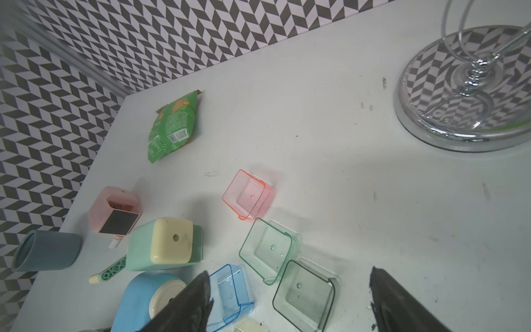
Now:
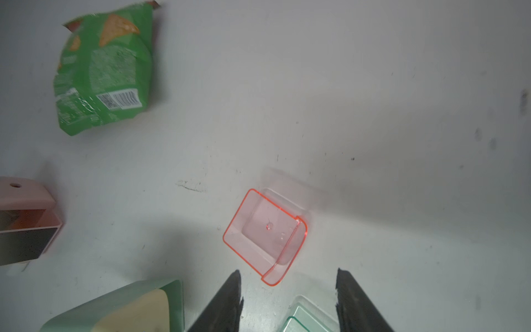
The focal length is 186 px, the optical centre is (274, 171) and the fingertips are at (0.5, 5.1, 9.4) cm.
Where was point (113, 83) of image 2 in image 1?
[175, 128]
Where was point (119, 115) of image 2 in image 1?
[177, 145]
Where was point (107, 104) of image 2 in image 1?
[172, 140]
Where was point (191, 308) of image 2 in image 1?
[207, 245]
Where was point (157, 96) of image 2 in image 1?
[197, 133]
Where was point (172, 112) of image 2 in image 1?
[205, 140]
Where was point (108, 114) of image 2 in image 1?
[172, 146]
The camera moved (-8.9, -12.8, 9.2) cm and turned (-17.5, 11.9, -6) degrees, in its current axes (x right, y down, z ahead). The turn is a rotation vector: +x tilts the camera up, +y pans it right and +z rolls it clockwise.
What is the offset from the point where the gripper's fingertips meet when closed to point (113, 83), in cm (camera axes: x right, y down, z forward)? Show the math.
In image 1: (175, 128)
Lens distortion: small
Corrected for the turn = (175, 128) rotated by (17.5, -11.9, 6) degrees = (107, 31)
Parallax in y = 31 - 83 = -52 px
Pixels from centre = 31 - 171 = -140 px
Depth = (focal length × move down - pixels from centre × move ahead) / parallax = (186 × (-12.8) - (-140) × 9.2) / (-52) = (-2380.8 - (-1288)) / (-52) = -1092.8 / (-52) = 21.0 cm
Right of the camera ≈ -18.4 cm
Down from the camera ≈ -9.3 cm
From the fingertips = (right, down, depth) - fingertips = (-18.4, -9.3, 21.0) - (0.5, 5.1, 9.4) = (-18.9, -14.4, 11.6) cm
Between the fingers? no
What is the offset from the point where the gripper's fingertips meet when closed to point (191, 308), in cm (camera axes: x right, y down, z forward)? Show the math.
In image 1: (207, 245)
Lens distortion: small
Corrected for the turn = (207, 245) rotated by (17.5, -11.9, 6) degrees = (161, 179)
Parallax in y = 179 - 308 = -129 px
Pixels from centre = 179 - 171 = 8 px
Depth = (focal length × move down - pixels from centre × move ahead) / parallax = (186 × (-12.8) - 8 × 9.2) / (-129) = (-2380.8 - 73.6) / (-129) = -2454.4 / (-129) = 19.0 cm
Right of the camera ≈ -8.6 cm
Down from the camera ≈ 13.1 cm
From the fingertips = (right, down, depth) - fingertips = (-8.6, 13.1, 19.0) - (0.5, 5.1, 9.4) = (-9.1, 8.0, 9.6) cm
Between the fingers? no
